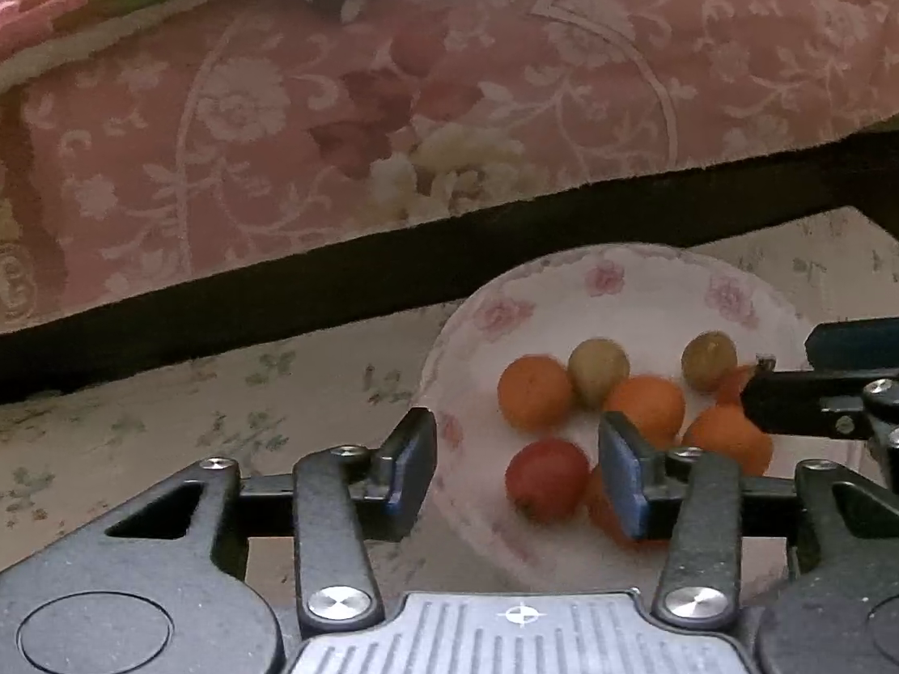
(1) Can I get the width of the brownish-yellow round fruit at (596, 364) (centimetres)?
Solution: 2.7cm
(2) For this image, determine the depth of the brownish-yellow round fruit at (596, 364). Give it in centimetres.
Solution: 24.7cm
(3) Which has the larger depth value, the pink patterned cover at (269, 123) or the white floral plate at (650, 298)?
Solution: The white floral plate
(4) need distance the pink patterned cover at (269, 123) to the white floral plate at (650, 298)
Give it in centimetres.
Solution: 19.8cm
